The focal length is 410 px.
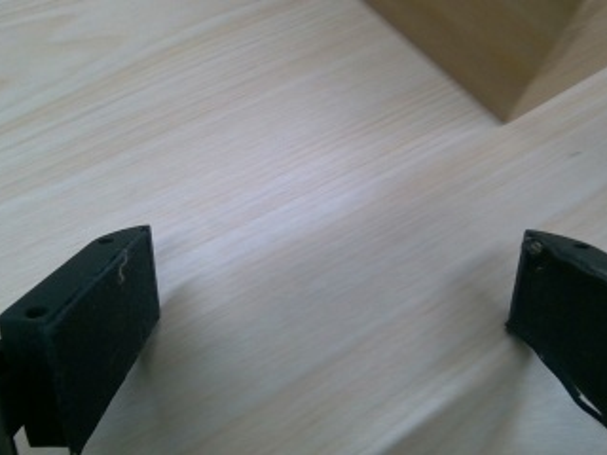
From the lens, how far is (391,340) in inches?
3.78

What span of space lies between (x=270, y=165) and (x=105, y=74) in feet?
0.22

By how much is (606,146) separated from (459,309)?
0.07 m

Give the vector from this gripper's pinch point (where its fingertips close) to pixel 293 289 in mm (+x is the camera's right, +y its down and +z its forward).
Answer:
(-11, 8, -12)

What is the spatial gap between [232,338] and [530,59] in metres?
0.10

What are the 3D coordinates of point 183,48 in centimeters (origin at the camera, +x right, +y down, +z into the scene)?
(-4.2, -6.2, 14.2)

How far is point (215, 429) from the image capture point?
8.7 centimetres

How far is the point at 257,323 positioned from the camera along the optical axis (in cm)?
9.8

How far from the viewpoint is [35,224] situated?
10.9cm

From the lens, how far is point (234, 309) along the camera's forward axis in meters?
0.10

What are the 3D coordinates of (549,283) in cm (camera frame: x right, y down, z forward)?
(4.6, 1.1, 7.8)

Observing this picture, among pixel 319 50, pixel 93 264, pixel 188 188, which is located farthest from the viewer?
pixel 319 50

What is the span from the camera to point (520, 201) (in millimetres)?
114

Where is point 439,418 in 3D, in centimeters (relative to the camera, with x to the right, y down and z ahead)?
(2.9, 4.1, 8.9)

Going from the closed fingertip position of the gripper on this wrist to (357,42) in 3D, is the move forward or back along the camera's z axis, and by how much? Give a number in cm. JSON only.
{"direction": "forward", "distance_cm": 3.0}

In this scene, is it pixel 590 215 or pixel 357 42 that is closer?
pixel 590 215

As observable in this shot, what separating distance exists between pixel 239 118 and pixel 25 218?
6.6cm

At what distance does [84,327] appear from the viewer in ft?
0.21

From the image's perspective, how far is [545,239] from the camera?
8.0 cm

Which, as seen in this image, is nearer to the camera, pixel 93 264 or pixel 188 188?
pixel 93 264

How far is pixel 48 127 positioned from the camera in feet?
0.41

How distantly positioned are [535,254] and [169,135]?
0.333 ft

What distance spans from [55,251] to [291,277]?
6.2 cm

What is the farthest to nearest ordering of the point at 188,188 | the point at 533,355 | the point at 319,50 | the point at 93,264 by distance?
the point at 319,50, the point at 188,188, the point at 533,355, the point at 93,264

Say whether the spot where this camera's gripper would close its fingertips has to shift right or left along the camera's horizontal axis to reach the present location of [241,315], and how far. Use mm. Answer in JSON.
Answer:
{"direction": "left", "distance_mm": 23}

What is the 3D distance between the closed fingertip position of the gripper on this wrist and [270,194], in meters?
0.02

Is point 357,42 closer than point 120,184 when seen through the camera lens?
No
